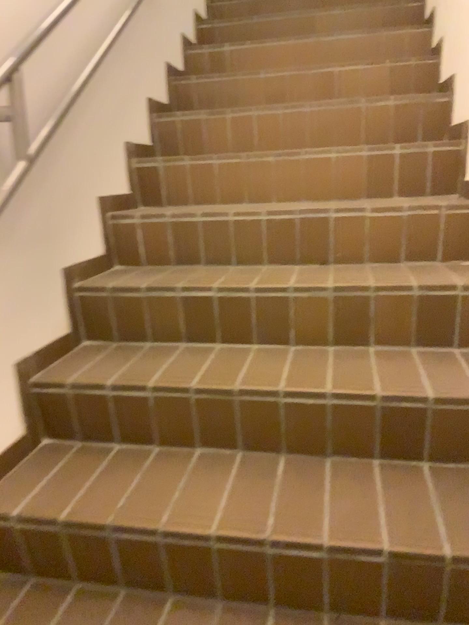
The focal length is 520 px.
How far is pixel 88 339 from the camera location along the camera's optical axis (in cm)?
157

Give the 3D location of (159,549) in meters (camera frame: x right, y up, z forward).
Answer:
(-0.15, -0.48, 1.03)

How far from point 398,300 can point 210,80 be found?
1.66 metres

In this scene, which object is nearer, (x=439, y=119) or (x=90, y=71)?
(x=90, y=71)

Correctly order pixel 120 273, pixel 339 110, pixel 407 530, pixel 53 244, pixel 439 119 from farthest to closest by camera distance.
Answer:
pixel 339 110 > pixel 439 119 > pixel 120 273 > pixel 53 244 > pixel 407 530

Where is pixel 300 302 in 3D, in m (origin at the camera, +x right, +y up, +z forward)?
(0.18, 0.01, 1.41)

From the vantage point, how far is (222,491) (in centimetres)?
113

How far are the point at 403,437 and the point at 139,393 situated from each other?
2.02 ft

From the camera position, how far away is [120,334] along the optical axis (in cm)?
155

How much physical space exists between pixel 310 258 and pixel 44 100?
894 mm

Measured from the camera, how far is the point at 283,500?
1087 mm

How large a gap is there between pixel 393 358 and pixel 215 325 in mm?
490

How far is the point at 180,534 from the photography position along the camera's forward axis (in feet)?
3.32

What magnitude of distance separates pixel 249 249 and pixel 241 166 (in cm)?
44

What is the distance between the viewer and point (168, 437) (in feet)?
4.23

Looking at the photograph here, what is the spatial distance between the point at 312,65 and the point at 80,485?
2.16 meters

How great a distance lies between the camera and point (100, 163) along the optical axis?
70.5 inches

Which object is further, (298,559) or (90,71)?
(90,71)

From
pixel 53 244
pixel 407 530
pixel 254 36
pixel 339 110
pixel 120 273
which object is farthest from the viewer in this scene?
pixel 254 36

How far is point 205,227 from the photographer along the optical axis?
5.58 feet

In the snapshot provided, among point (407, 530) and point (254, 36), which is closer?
point (407, 530)

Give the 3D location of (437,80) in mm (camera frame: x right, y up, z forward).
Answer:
(807, 892, 2078)

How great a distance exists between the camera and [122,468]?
1.23 m
